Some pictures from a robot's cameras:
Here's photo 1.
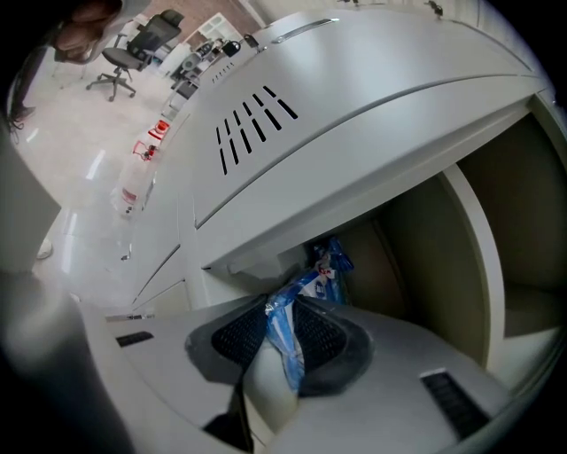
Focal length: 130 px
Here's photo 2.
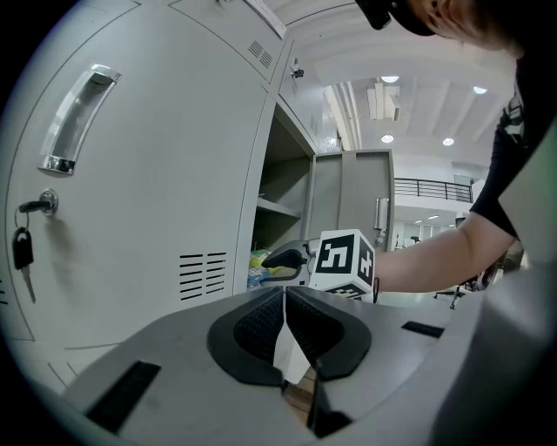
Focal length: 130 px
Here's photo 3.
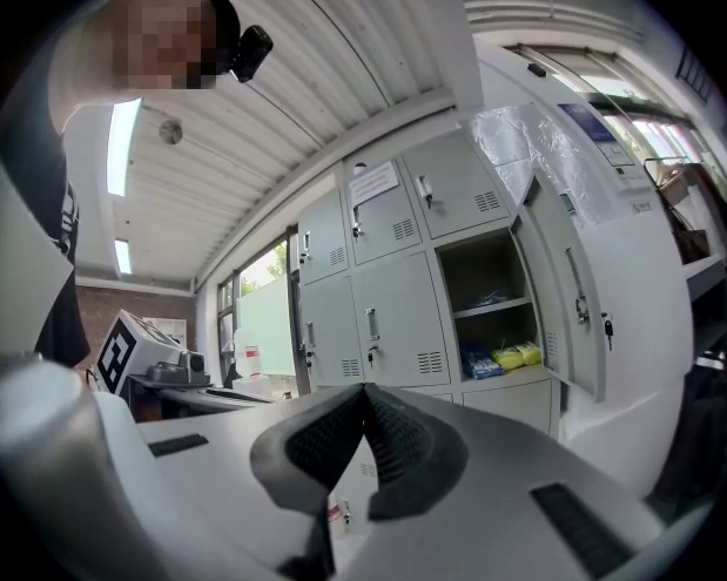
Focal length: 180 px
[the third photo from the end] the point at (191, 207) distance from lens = 9.9 centimeters.
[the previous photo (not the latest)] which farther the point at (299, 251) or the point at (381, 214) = The point at (381, 214).
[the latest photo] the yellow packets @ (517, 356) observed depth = 42.3 centimeters.
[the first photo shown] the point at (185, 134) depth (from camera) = 15.6 centimeters.
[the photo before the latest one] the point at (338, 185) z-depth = 38.9 centimeters.
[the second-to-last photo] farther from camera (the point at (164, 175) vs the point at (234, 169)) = The point at (234, 169).
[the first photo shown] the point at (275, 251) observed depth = 7.8 centimeters.
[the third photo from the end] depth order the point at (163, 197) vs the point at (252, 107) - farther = The point at (163, 197).
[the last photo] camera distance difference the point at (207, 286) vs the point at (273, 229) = 72.7 centimeters.
